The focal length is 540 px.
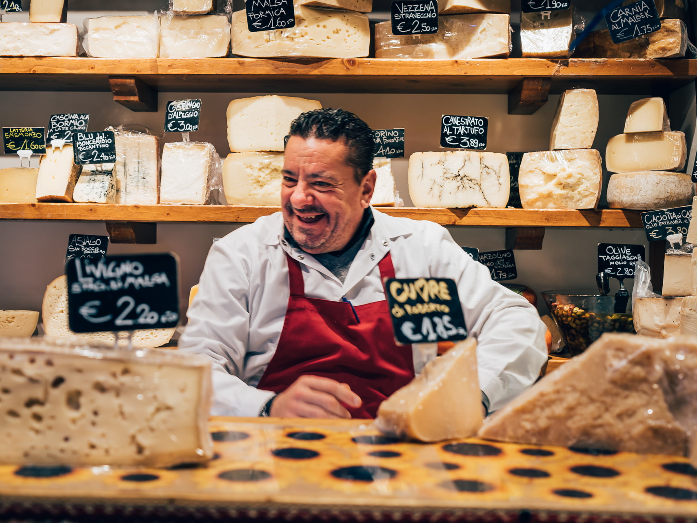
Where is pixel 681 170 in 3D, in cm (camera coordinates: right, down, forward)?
(141, -38, 232)

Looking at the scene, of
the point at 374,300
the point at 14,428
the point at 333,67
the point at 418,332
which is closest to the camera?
the point at 14,428

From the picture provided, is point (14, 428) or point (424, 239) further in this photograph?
point (424, 239)

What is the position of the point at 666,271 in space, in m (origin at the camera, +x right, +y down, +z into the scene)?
(1.14, 0.04, 1.97)

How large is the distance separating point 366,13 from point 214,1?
2.21 ft

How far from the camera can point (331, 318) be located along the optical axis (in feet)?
5.68

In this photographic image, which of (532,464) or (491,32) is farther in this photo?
(491,32)

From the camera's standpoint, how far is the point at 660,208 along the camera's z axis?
7.31 ft

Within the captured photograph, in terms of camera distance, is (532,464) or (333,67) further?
(333,67)

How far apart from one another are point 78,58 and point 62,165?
462 millimetres

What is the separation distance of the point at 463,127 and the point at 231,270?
3.92 ft

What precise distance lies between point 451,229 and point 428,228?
717 mm

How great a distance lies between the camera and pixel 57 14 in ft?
7.55

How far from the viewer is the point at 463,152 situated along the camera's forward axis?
2321 millimetres

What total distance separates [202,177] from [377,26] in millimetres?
1010

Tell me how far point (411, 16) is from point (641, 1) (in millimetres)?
919

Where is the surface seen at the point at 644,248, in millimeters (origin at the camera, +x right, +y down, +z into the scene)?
(1329, -57, 2464)

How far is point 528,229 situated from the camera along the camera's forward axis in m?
2.41

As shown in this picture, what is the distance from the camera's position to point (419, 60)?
228cm

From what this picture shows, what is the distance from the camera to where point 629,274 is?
8.02 feet

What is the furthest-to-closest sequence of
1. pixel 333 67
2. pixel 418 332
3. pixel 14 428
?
1. pixel 333 67
2. pixel 418 332
3. pixel 14 428

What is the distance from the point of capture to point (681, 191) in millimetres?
2238

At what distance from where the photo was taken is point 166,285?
874mm
